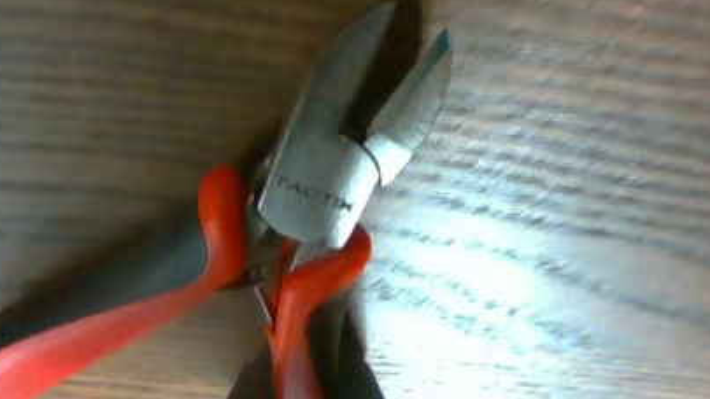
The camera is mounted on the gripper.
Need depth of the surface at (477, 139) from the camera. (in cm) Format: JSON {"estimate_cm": 7.7}
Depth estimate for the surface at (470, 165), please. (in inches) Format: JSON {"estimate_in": 3.1}
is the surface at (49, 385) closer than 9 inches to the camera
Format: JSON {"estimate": true}
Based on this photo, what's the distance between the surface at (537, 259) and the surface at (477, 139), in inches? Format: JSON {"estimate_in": 0.9}
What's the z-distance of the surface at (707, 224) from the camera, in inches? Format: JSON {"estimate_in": 3.5}
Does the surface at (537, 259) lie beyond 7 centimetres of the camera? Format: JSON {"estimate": true}
